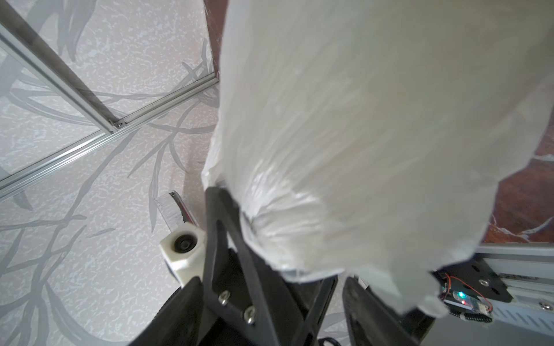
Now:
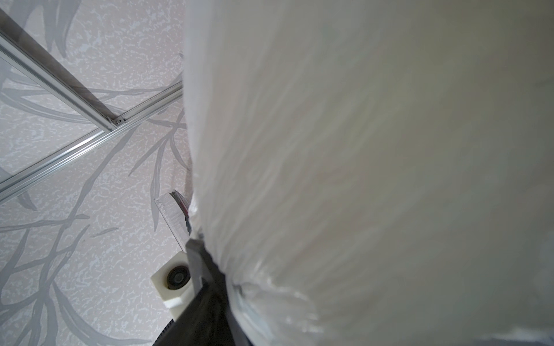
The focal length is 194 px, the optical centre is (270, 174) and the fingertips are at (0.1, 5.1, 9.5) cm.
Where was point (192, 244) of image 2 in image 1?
[212, 190]
